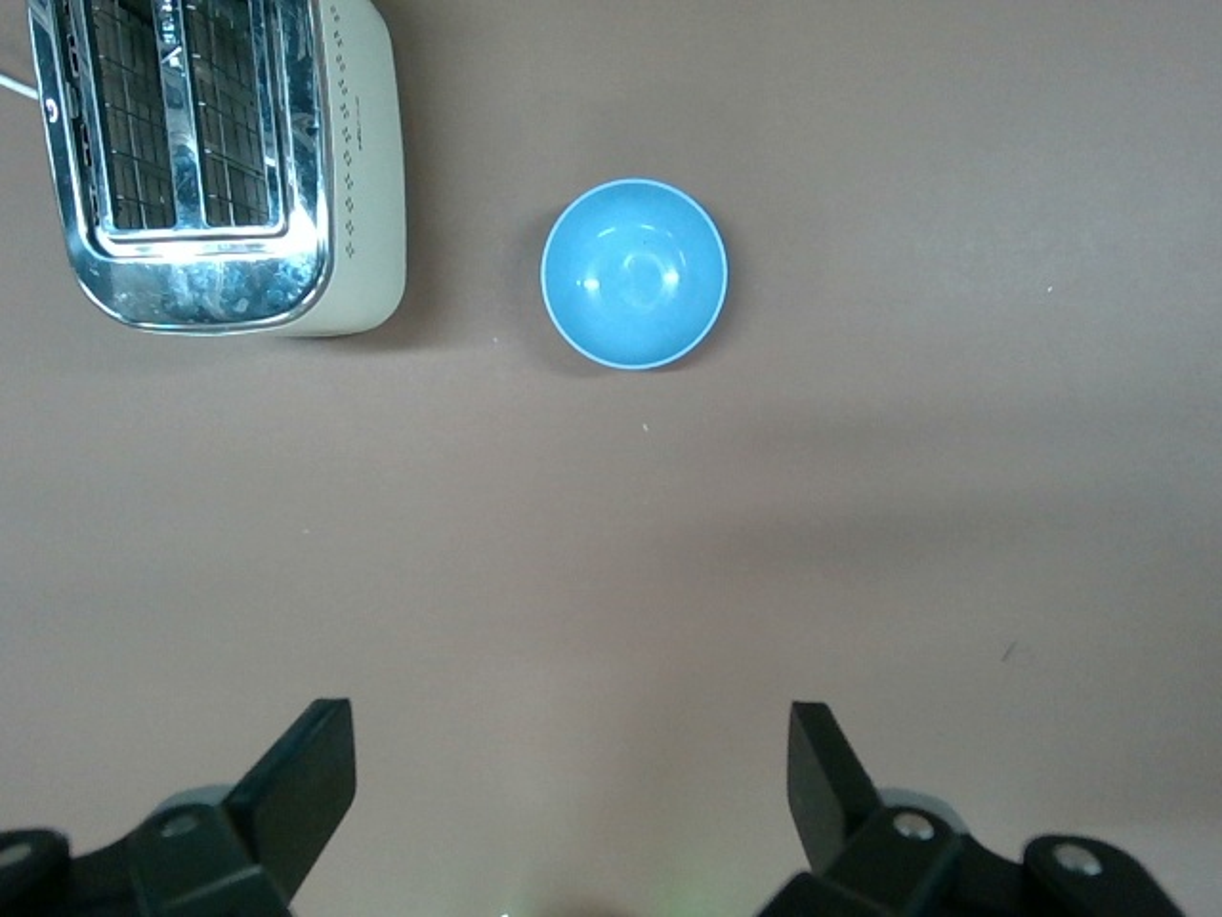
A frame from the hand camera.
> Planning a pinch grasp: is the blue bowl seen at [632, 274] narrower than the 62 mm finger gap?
no
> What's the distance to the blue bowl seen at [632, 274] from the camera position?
The blue bowl seen at [632, 274] sits about 22.3 in away.
